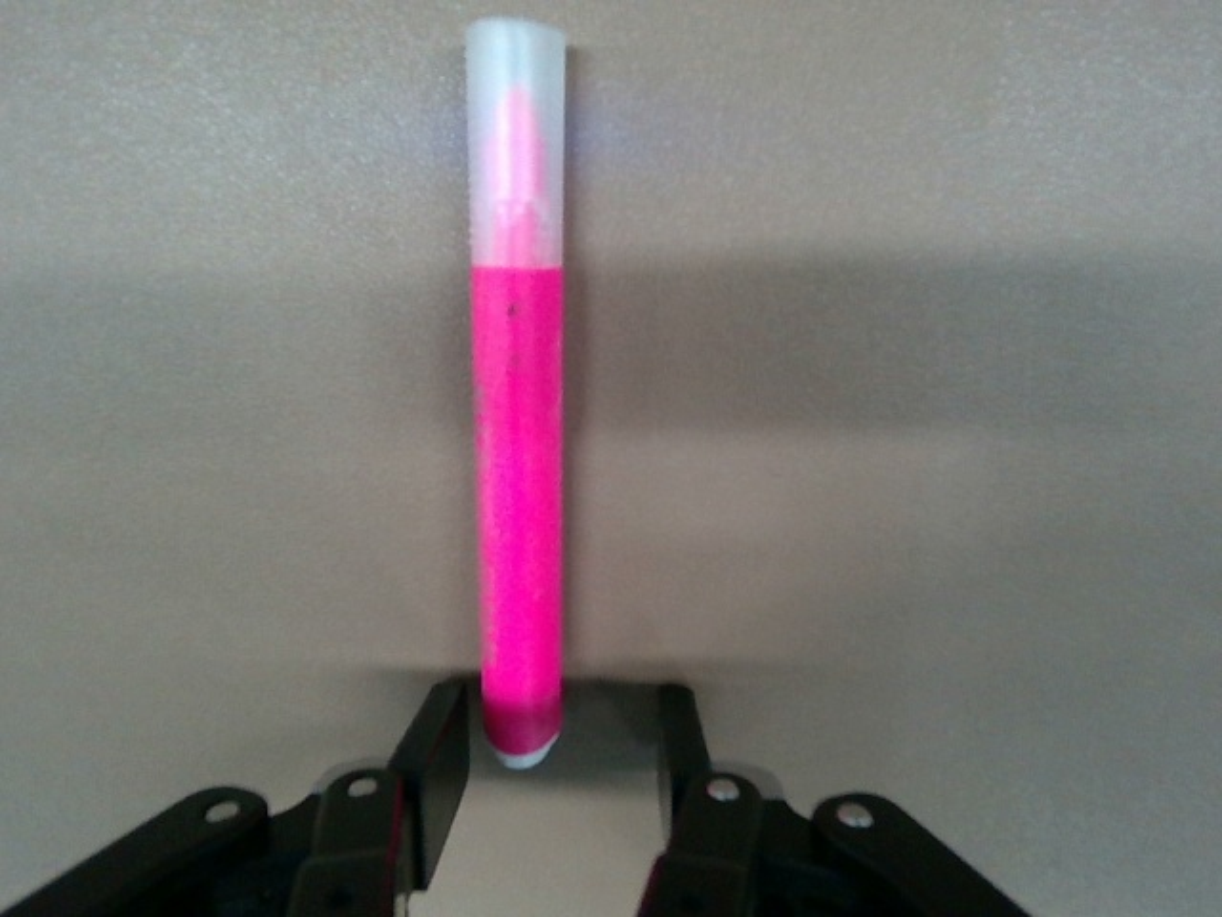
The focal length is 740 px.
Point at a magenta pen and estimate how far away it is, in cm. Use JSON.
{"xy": [516, 56], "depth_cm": 10.8}
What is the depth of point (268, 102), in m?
0.12
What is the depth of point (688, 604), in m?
0.15
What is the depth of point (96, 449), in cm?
14.2
